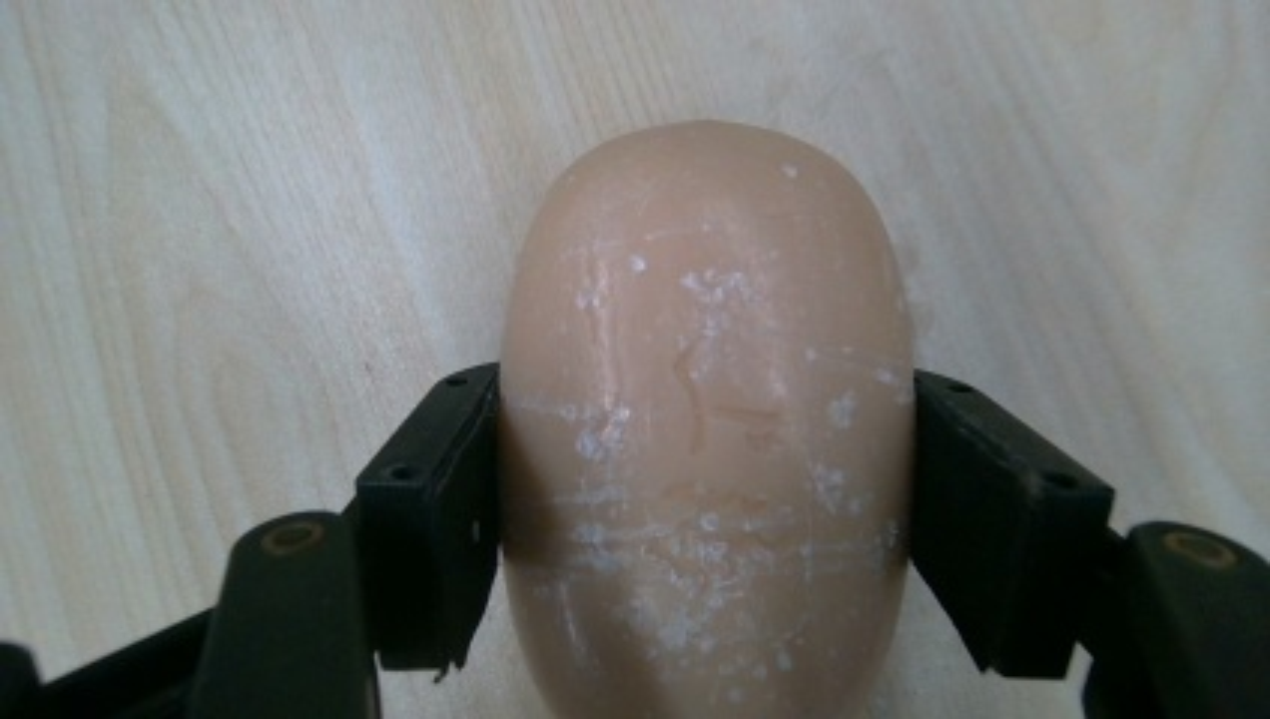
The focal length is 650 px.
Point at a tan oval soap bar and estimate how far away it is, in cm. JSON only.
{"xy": [708, 426], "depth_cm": 7.2}
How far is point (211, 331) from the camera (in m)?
0.115
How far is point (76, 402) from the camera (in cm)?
11.5
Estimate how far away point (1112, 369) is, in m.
0.114
